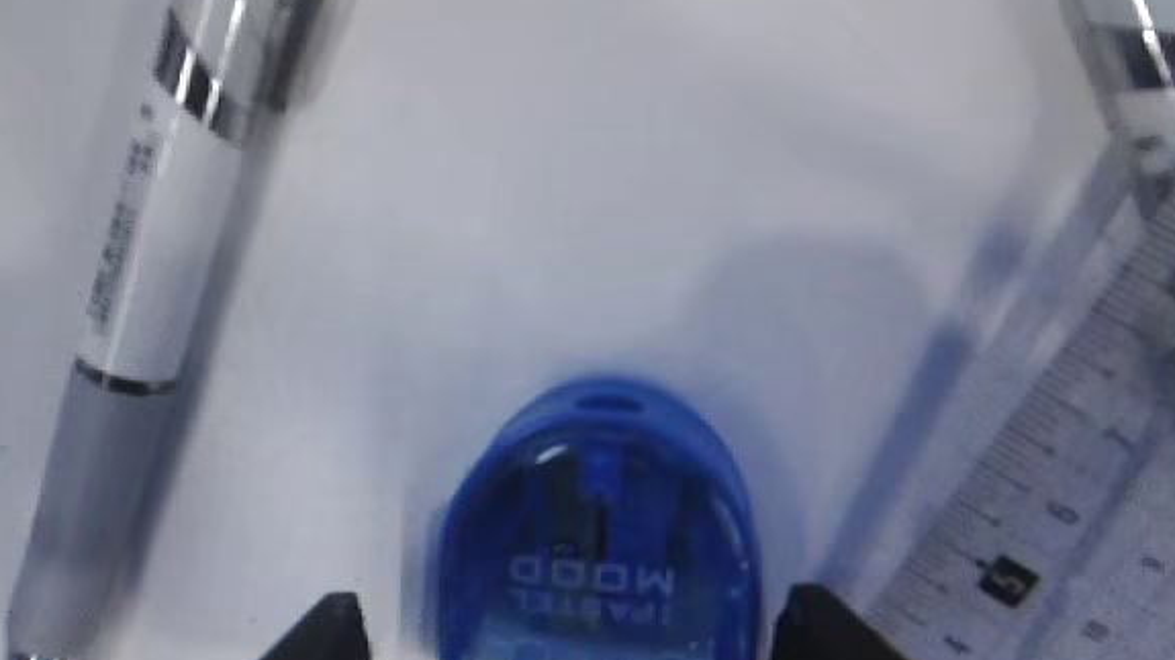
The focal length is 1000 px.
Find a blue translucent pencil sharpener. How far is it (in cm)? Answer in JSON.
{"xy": [597, 573], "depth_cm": 10.8}
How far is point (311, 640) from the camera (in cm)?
10.1
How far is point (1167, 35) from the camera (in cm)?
9.7
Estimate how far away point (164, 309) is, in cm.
11.9
